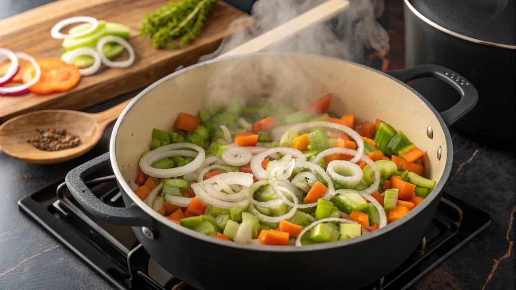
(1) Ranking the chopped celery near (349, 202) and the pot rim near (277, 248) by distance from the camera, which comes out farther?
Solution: The chopped celery
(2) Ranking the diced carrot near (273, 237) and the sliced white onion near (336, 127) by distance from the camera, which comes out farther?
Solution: The sliced white onion
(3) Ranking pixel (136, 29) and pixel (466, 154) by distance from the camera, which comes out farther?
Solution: Pixel (136, 29)
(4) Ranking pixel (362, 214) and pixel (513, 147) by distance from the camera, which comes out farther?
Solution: Pixel (513, 147)
